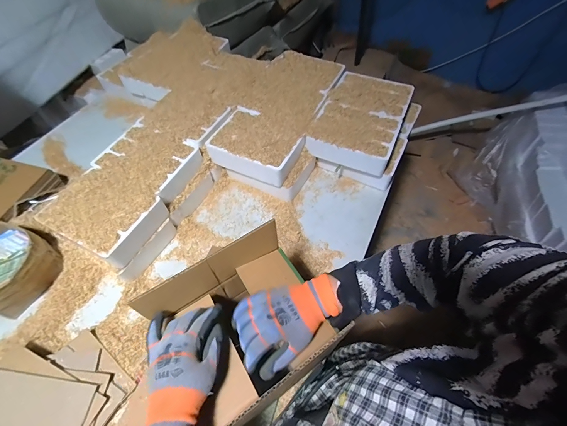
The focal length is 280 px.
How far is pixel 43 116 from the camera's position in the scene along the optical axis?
171.1cm

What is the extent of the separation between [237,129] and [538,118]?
1.783 metres

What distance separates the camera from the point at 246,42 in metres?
1.368

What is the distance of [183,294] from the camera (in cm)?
44.4

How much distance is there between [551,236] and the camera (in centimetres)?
124.6

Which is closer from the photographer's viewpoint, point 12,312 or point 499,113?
point 12,312

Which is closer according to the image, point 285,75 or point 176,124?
point 176,124

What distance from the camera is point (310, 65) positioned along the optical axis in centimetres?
97.3

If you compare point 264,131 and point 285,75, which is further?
point 285,75

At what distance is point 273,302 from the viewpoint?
402 mm

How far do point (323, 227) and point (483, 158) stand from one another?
1517 millimetres

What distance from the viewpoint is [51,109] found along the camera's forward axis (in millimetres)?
1696

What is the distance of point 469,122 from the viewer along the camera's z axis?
1.854m

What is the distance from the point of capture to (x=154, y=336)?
0.394 m

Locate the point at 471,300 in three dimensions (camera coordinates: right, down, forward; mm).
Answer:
(212, 98, 314)

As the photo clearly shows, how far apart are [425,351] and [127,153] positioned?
81.3cm

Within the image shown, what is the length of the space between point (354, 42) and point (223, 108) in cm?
147.2

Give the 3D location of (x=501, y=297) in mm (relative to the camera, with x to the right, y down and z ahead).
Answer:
(215, 84, 275)

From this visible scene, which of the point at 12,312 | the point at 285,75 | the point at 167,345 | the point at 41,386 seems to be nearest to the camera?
the point at 167,345

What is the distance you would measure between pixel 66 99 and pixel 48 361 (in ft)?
5.540

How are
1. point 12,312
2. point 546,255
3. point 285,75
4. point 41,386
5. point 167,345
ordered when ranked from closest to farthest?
point 546,255 → point 167,345 → point 41,386 → point 12,312 → point 285,75

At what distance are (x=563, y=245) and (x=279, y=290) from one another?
57.44 inches

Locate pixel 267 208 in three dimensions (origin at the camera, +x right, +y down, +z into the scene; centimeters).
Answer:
(-4.8, -1.5, 83.5)
